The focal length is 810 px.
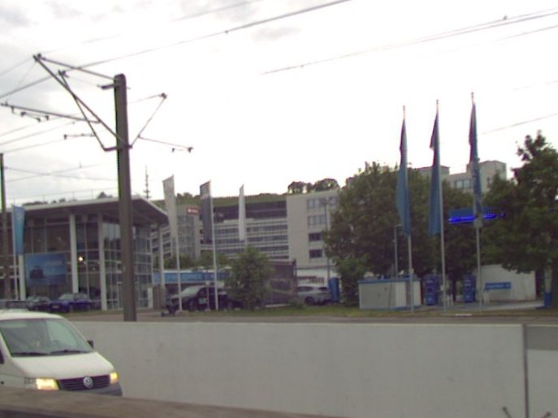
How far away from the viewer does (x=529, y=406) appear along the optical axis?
1113 centimetres

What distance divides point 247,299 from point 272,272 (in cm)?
245

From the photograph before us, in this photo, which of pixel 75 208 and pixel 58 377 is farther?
pixel 75 208

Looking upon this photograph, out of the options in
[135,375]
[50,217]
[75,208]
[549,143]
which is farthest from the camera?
[50,217]

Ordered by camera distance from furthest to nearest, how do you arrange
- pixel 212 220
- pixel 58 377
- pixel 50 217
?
1. pixel 50 217
2. pixel 212 220
3. pixel 58 377

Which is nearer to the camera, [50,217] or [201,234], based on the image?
[201,234]

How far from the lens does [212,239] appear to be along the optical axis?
50.4 m

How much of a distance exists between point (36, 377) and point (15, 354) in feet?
1.78

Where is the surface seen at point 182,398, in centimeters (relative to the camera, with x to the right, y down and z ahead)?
(-179, 340, 1467)

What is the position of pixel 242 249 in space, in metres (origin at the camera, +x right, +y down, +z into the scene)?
(-2.43, 2.59, 52.41)

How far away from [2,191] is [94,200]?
11323 mm

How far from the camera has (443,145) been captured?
133ft

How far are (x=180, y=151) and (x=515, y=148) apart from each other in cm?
1953

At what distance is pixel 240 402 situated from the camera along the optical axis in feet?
45.6

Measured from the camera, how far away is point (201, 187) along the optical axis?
5158cm

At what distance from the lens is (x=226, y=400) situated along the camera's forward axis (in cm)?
1409

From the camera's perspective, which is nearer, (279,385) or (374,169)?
(279,385)

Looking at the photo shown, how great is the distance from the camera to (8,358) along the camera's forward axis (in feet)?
41.9

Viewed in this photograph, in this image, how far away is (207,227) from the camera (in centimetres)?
5123

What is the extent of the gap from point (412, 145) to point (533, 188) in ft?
19.5

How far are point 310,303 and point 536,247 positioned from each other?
25.4 meters

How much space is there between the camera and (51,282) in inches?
2691

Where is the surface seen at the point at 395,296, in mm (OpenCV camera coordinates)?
(7608, 5739, 54534)
